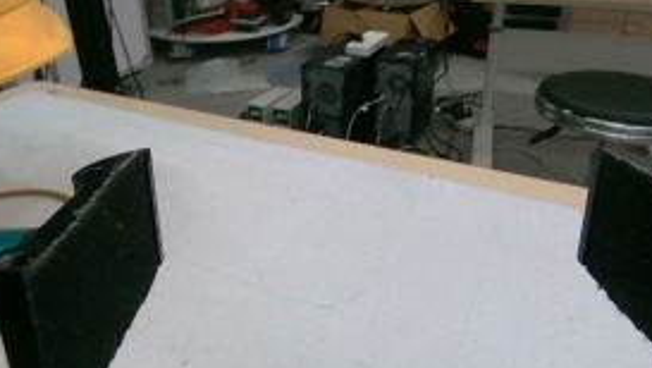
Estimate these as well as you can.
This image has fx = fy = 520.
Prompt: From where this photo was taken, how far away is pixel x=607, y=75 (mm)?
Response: Around 1185 mm

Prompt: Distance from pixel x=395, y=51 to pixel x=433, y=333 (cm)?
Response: Around 166.6 cm

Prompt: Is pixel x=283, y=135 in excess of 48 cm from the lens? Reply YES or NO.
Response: YES

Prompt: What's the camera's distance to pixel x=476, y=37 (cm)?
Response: Around 279.0 cm

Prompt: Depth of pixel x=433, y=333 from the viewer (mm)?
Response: Around 339 mm

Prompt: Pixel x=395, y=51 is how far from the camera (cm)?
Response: Around 188.8 cm

